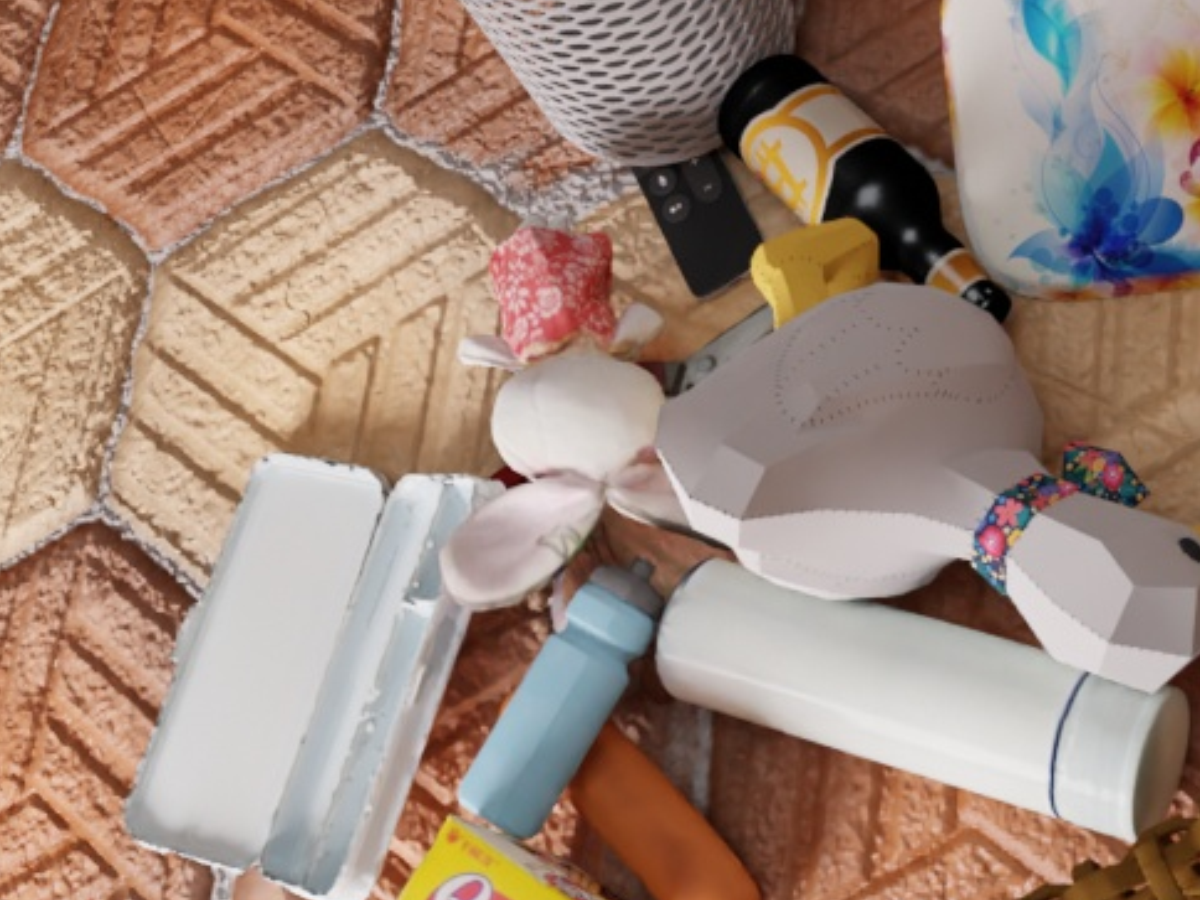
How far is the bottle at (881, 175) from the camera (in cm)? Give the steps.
Edge pixels: (734, 81), (1006, 322)
Real size parallel to the image plane: about 17.4 cm
Size in pixels = sqrt((1006 - 734)^2 + (322 - 81)^2) = 363 px
Focal length: about 2280 px
Depth = focal length * real size / size in pixels = 2280 * 17.4 / 363 = 109.3 cm
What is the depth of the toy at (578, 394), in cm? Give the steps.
Edge pixels: (531, 225), (499, 609)
Real size parallel to the image plane: about 18.2 cm
Size in pixels = sqrt((531 - 499)^2 + (609 - 225)^2) = 385 px
Depth = focal length * real size / size in pixels = 2280 * 18.2 / 385 = 107.8 cm
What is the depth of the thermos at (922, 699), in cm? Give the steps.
Edge pixels: (660, 615), (1180, 776)
Real size parallel to the image plane: about 23.3 cm
Size in pixels = sqrt((1180 - 660)^2 + (776 - 615)^2) = 544 px
Depth = focal length * real size / size in pixels = 2280 * 23.3 / 544 = 97.7 cm
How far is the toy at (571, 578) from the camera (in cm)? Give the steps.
Edge pixels: (538, 592), (672, 701)
Real size parallel to the image plane: about 8.1 cm
Size in pixels = sqrt((672 - 538)^2 + (701 - 592)^2) = 173 px
Depth = focal length * real size / size in pixels = 2280 * 8.1 / 173 = 106.8 cm
